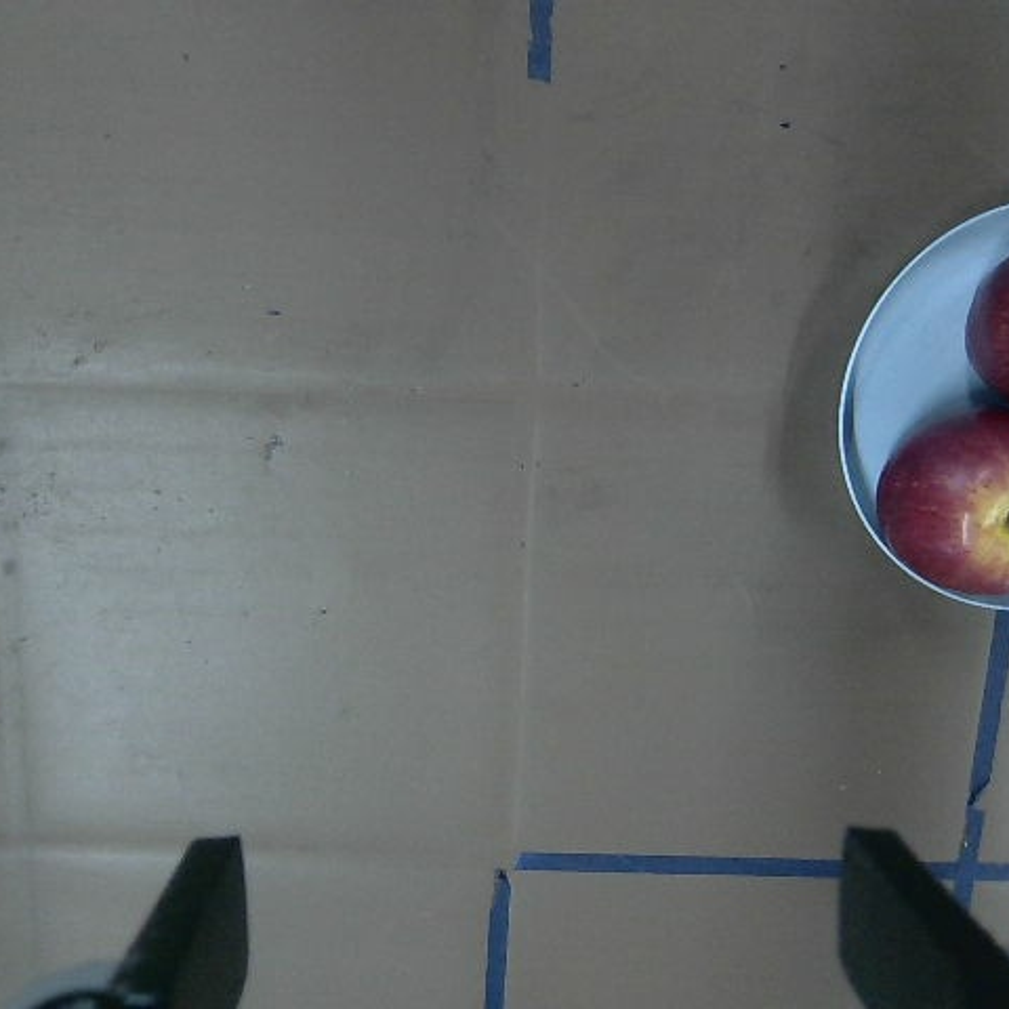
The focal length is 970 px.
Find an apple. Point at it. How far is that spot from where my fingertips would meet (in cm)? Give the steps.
Where the fingertips would meet: pixel (539, 863), depth ≈ 16.0 cm
Apple: pixel (986, 495), depth ≈ 38.8 cm
Ahead = object depth − fingertip depth = 38.8 − 16.0 = 22.8 cm
Right of the fingertips ≈ 19.4 cm
Down from the fingertips ≈ -6.1 cm
Total distance = √(ahead² + right² + down²) = √(22.8² + 19.4² + (-6.1)²) = 30.6 cm
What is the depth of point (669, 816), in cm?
49.0
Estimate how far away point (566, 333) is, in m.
0.44
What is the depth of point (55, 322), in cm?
44.0
